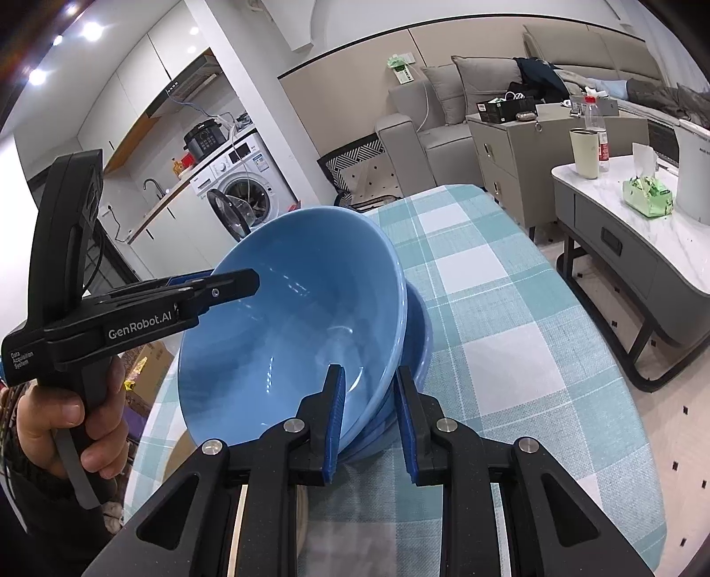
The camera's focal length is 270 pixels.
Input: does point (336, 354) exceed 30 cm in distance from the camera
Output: No
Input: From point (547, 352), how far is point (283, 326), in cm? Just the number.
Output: 22.4
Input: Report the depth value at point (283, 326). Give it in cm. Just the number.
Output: 20.8
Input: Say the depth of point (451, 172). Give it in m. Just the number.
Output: 1.258
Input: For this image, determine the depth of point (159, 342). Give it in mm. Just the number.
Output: 1059
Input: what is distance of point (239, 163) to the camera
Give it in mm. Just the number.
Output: 1393
